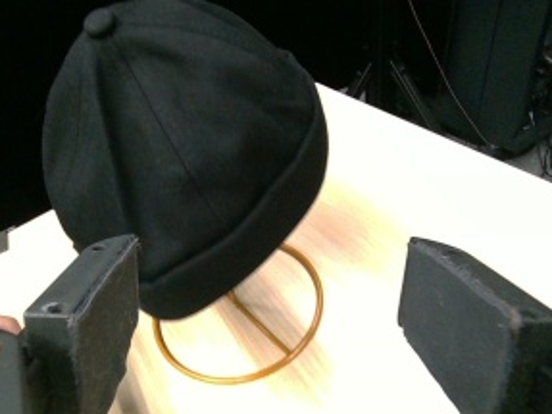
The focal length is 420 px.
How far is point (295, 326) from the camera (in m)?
0.36
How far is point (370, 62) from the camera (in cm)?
141.1
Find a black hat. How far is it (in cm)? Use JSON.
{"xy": [193, 145], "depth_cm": 19.1}
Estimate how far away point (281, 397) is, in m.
0.32
